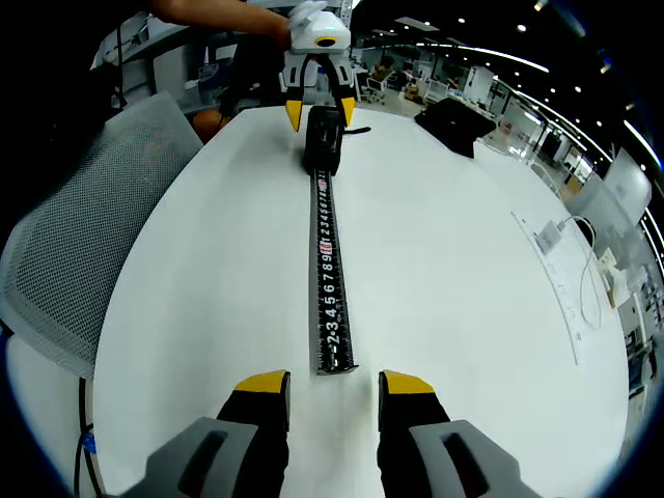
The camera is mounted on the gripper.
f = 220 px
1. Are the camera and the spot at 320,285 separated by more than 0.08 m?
yep
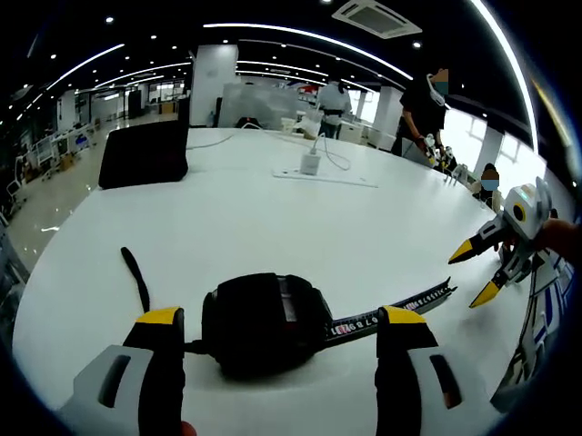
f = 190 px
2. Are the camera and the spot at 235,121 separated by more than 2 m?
nope
